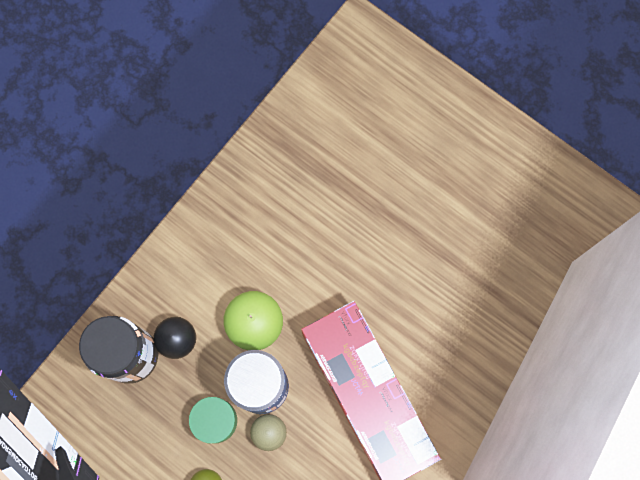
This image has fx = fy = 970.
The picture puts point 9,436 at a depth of 895 mm.
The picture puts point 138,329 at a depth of 1079 mm.
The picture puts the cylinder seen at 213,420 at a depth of 1124 mm.
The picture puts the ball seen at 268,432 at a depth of 1114 mm.
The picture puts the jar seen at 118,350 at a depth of 1050 mm.
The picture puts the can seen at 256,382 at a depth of 1047 mm.
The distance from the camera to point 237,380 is 1048 mm.
